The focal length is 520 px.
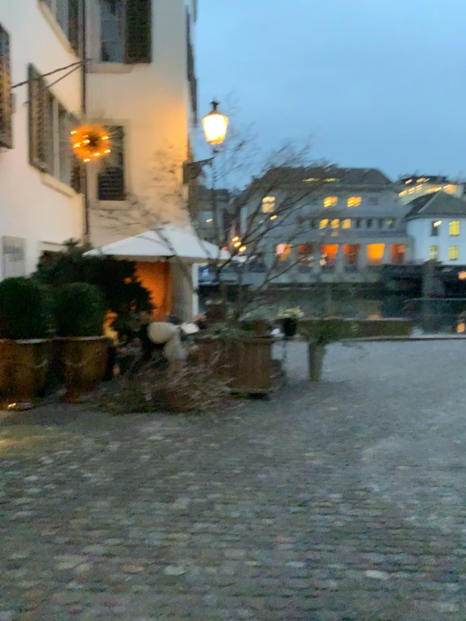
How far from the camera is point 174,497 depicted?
3234 millimetres

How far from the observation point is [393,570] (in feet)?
8.06

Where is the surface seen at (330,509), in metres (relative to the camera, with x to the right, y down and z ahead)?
(0.60, 1.25, 3.13)

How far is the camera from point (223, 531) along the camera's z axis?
280cm

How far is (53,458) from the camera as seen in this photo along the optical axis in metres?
3.86

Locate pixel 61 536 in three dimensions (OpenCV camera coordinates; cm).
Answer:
(-88, 119, 265)

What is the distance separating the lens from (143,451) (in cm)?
413

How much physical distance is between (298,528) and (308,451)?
4.74ft

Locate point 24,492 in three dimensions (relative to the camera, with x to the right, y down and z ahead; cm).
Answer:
(-129, 117, 319)

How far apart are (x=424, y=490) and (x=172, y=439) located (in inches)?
82.5

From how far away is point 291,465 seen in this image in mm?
3914

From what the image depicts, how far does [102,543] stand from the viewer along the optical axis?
8.52ft

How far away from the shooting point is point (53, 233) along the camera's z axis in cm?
282

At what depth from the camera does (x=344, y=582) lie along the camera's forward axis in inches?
91.6
